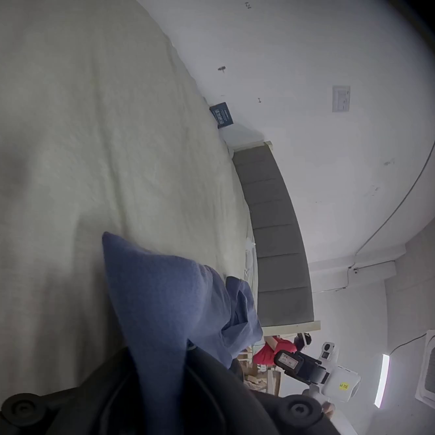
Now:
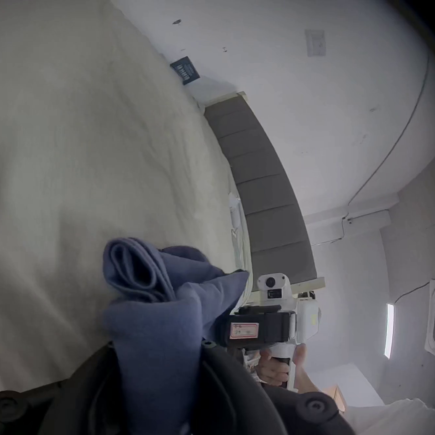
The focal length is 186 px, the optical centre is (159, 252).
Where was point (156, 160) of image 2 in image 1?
[204, 206]
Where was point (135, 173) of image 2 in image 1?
[194, 216]
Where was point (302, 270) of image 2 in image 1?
[300, 313]
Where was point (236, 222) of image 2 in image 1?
[247, 263]
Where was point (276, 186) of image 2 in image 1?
[287, 235]
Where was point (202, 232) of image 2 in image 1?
[224, 266]
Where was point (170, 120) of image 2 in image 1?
[211, 170]
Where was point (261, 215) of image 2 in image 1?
[271, 259]
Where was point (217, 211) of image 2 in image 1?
[235, 251]
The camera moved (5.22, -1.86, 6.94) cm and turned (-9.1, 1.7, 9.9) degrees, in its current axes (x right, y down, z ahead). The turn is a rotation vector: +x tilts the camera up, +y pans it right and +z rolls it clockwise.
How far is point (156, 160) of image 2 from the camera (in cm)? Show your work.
Same point in image 1: (204, 206)
Lens distortion: too large to triangulate
Depth ~ 22.0 cm
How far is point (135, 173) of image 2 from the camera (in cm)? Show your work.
Same point in image 1: (194, 216)
Lens distortion: too large to triangulate
Depth ~ 17.3 cm
